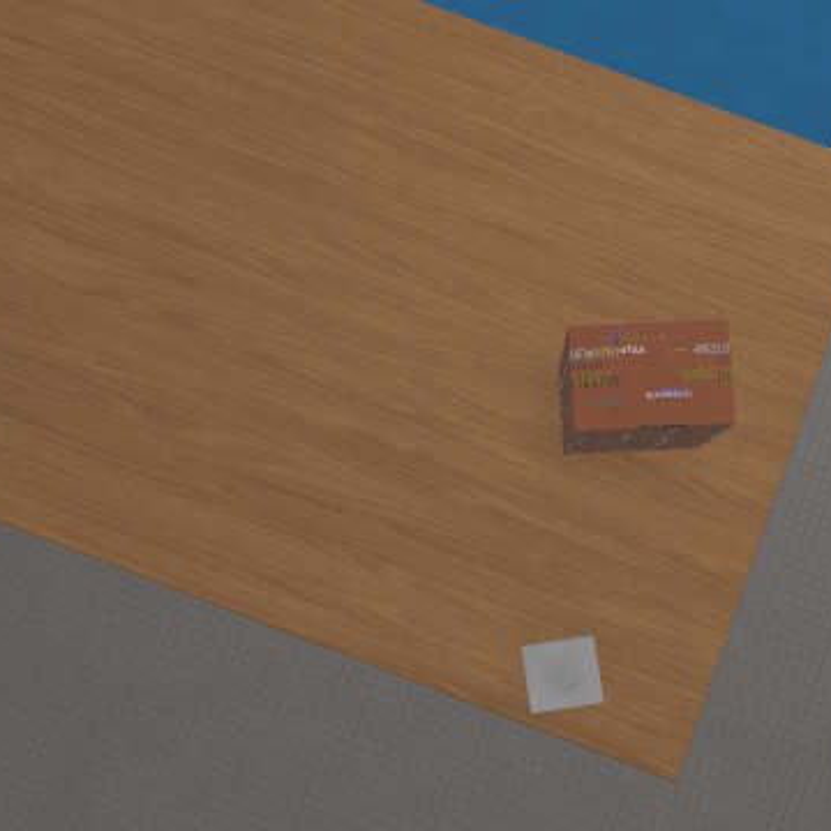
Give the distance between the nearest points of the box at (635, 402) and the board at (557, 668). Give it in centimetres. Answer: 16
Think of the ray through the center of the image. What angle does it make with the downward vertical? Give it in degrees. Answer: 9
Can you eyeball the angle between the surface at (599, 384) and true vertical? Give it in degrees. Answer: 90
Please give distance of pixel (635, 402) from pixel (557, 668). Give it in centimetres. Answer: 28
